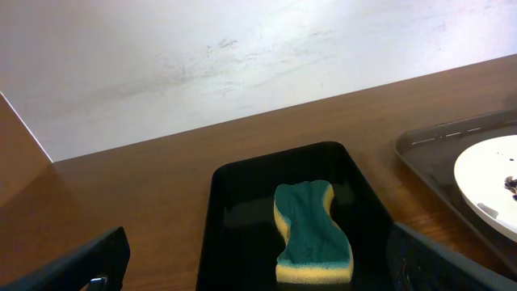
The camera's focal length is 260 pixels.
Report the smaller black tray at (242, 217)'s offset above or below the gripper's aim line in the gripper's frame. 16.5 cm down
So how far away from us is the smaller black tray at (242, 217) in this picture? around 34.6 cm
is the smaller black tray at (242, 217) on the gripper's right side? no
